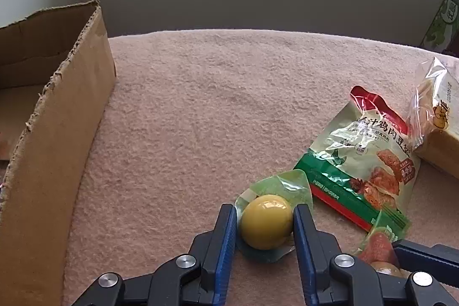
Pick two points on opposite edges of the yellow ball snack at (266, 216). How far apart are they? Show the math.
True size ≈ 2.5 cm
Edge pixels: (266, 194), (266, 249)
Apparent size = 249 - 194 = 55 px
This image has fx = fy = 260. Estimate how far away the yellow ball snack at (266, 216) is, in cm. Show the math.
Depth = focal length · true size / apparent size = 260 · 2.5 / 55 = 11.8 cm
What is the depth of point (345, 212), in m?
0.135
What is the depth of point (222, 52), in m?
0.201
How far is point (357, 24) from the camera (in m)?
0.705
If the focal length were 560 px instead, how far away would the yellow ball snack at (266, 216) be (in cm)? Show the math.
Depth = focal length · true size / apparent size = 560 · 2.5 / 55 = 25.5 cm
